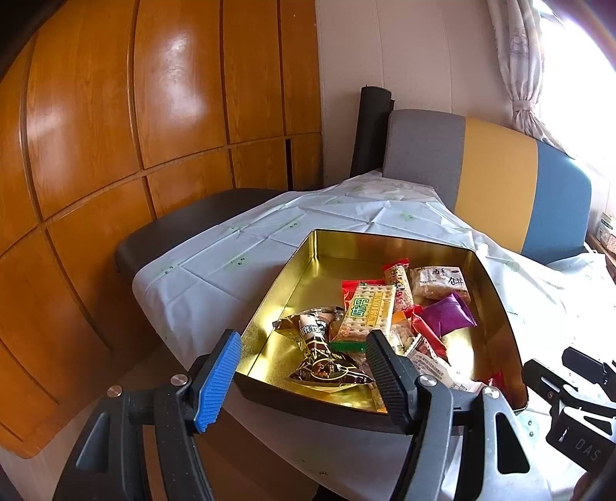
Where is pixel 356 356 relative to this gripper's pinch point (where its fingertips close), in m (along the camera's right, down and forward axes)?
(0.051, 0.047, 0.079)

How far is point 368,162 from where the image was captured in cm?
108.1

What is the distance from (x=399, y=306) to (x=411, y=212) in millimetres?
380

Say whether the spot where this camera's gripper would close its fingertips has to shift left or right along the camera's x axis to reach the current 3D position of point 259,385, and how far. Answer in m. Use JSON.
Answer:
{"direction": "left", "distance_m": 0.033}

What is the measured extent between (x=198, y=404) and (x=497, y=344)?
0.941 feet

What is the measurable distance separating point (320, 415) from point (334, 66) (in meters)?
1.613

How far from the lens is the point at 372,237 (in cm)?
35.6

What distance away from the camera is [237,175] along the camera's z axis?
3.043 ft

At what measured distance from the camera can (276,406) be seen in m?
0.187

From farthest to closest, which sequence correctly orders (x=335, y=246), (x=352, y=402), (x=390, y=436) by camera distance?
1. (x=335, y=246)
2. (x=352, y=402)
3. (x=390, y=436)

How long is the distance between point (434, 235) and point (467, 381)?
1.205ft

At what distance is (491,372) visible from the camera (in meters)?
0.183

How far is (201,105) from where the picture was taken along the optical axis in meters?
0.655

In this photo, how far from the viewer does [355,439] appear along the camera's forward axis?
164mm

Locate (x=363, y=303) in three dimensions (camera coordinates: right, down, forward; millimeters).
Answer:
(66, 36, 250)

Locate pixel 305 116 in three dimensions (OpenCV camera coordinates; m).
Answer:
(0.018, -0.870, 1.154)

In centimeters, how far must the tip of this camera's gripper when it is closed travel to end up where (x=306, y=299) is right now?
18.6

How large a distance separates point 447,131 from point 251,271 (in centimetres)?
101.0

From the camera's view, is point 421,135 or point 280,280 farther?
point 421,135

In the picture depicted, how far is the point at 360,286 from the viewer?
11.10 inches

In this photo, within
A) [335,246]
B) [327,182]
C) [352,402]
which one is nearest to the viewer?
[352,402]

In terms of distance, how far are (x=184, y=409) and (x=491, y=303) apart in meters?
0.324

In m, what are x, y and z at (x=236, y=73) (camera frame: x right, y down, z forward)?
(-0.273, -0.804, 0.696)

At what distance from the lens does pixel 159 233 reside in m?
0.553

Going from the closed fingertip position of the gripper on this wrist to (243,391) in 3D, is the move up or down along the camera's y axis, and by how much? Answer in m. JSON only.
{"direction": "down", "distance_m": 0.075}

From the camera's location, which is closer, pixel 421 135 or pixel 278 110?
pixel 421 135

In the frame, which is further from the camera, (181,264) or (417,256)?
(181,264)
